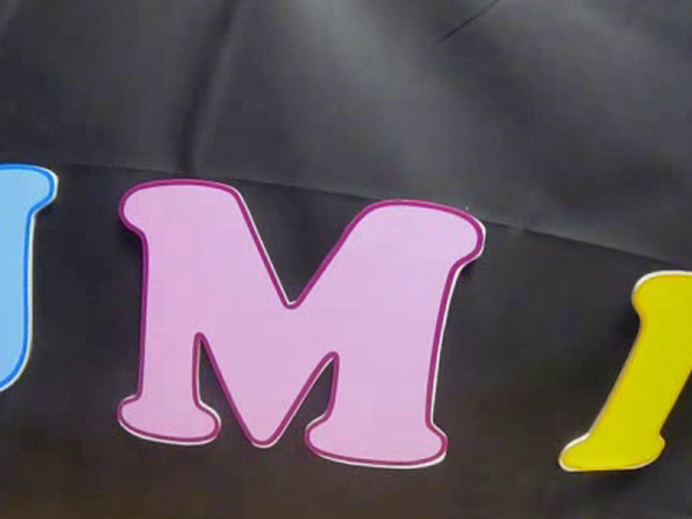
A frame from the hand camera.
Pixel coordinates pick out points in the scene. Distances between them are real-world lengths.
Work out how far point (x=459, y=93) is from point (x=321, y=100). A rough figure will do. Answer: 0.14 m.
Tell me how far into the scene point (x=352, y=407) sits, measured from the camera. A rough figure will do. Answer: 0.51 m.
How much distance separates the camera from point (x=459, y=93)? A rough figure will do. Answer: 0.52 m.
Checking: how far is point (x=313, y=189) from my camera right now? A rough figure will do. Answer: 0.51 m.
